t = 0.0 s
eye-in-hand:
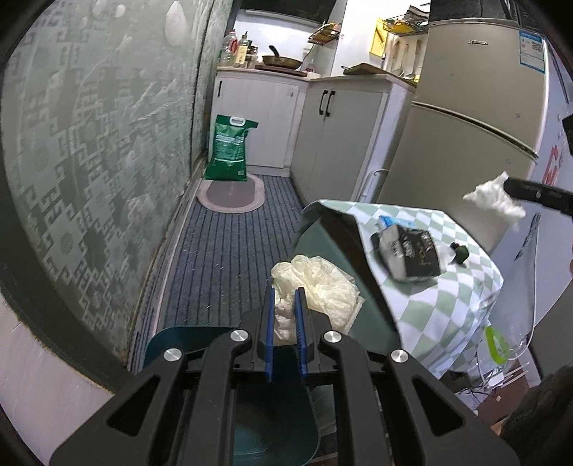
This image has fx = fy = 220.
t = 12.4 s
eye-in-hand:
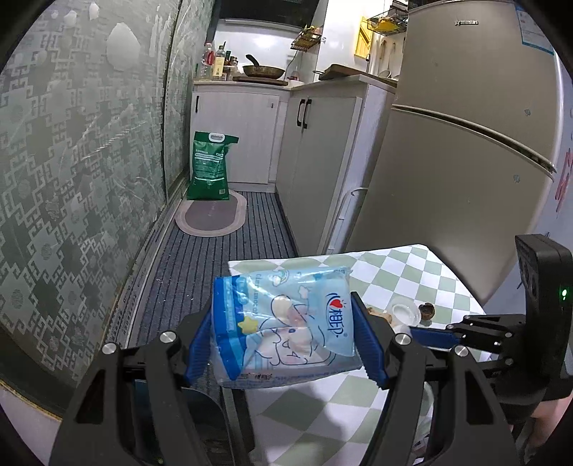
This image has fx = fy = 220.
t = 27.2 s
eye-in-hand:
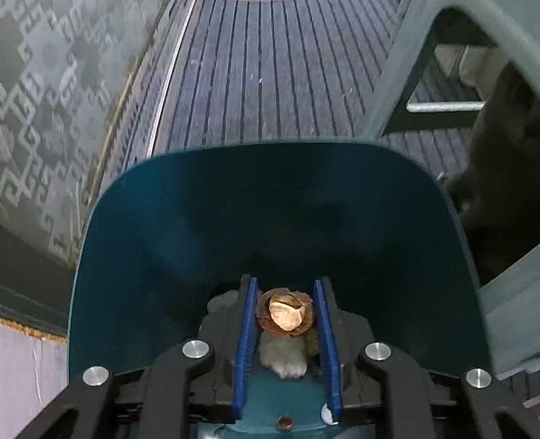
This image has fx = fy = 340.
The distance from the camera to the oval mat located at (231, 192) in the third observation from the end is 48.1 inches.
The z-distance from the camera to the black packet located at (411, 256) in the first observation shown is 7.1 inches.
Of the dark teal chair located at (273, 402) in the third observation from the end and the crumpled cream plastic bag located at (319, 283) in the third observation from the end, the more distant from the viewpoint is the dark teal chair.
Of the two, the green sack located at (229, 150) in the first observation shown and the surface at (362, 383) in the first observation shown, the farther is the green sack located at (229, 150) in the first observation shown.
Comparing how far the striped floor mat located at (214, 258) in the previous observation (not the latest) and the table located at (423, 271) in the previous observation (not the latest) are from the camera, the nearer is the table.
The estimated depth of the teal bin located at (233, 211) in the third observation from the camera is 10.2 inches.
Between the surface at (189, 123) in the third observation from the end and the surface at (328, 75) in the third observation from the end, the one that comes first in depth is the surface at (189, 123) in the third observation from the end.
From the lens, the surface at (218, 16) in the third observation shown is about 30.0 inches away.
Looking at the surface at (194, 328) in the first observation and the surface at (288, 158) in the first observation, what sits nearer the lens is the surface at (194, 328) in the first observation.
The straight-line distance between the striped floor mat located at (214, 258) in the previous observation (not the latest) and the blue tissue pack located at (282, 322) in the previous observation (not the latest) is 33.3 inches.
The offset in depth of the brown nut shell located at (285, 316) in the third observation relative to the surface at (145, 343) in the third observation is -4.8 inches.
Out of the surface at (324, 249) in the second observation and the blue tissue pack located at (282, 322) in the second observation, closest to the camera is the blue tissue pack located at (282, 322) in the second observation.
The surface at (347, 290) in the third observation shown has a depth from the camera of 14.9 inches.
